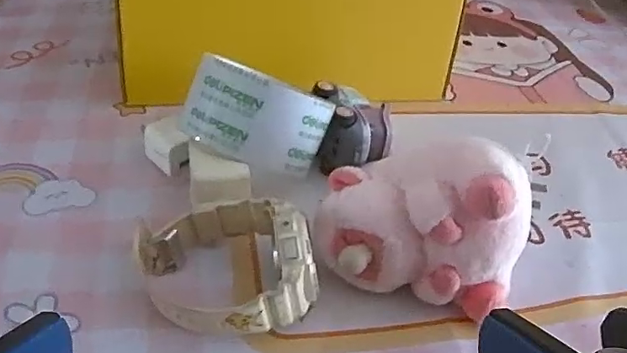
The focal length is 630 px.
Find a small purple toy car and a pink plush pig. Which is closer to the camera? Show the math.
Small purple toy car: at (354, 131), depth ≈ 36.8 cm
Pink plush pig: at (423, 227), depth ≈ 27.8 cm
Comparison: 27.8 < 36.8
Answer: pink plush pig
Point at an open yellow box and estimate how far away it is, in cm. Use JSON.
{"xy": [287, 3], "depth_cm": 40.2}
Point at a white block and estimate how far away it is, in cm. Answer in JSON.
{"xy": [215, 178], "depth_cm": 32.1}
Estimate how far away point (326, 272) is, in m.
0.322
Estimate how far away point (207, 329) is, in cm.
28.6
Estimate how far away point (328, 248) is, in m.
0.299
